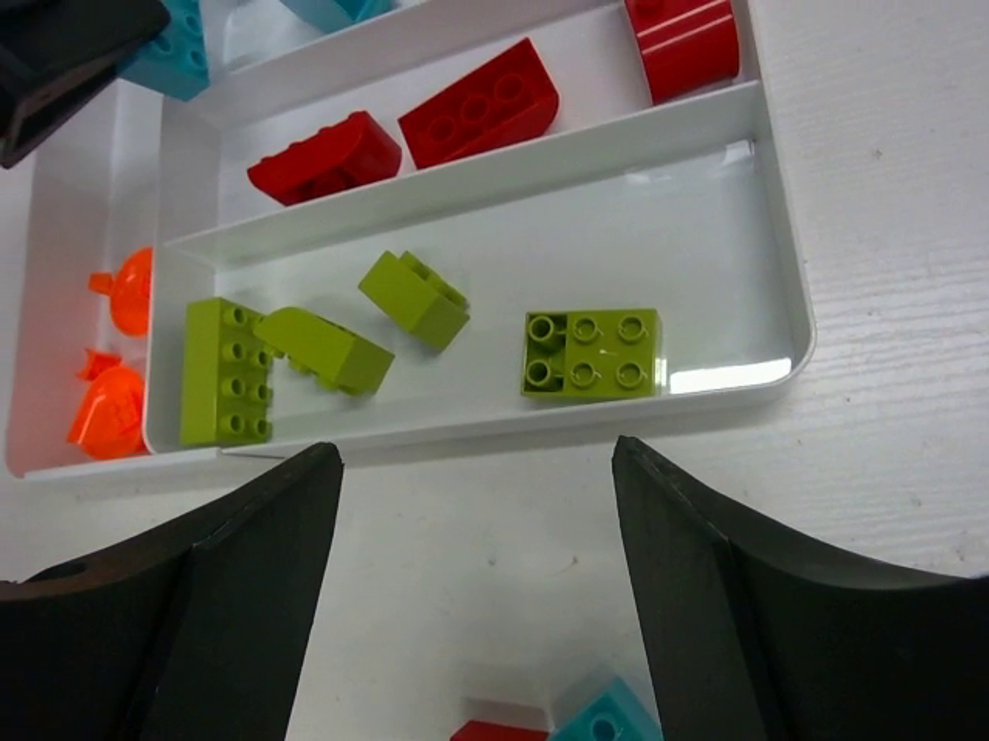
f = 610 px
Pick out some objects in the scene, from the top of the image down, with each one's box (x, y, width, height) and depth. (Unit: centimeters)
- red toy block: [626, 0, 114, 103]; 20.8 cm
- white plastic tray: [8, 0, 805, 475]; 23.2 cm
- red toy block: [399, 39, 160, 129]; 24.7 cm
- red toy block: [247, 111, 155, 94]; 25.3 cm
- orange plastic toy: [88, 247, 65, 90]; 30.7 cm
- green toy block: [359, 252, 109, 98]; 22.7 cm
- green toy block: [181, 298, 91, 148]; 25.6 cm
- green toy block: [253, 307, 141, 88]; 23.5 cm
- green toy block: [522, 309, 139, 91]; 21.4 cm
- orange plastic toy: [76, 349, 46, 32]; 31.7 cm
- orange plastic toy: [68, 364, 79, 96]; 30.1 cm

